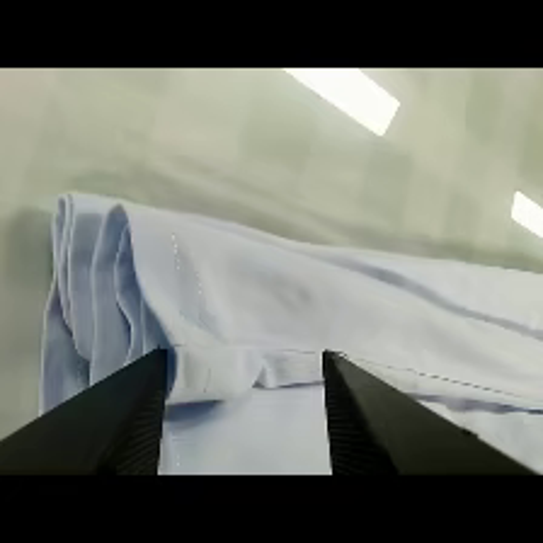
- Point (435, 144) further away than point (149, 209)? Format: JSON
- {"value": true}
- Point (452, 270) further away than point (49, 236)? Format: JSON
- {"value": true}
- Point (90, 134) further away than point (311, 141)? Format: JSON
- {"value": false}
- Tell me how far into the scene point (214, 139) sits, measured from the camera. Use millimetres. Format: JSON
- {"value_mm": 231}
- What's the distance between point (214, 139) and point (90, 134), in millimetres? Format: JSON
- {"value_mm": 52}
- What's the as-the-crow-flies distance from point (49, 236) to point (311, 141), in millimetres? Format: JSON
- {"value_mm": 128}
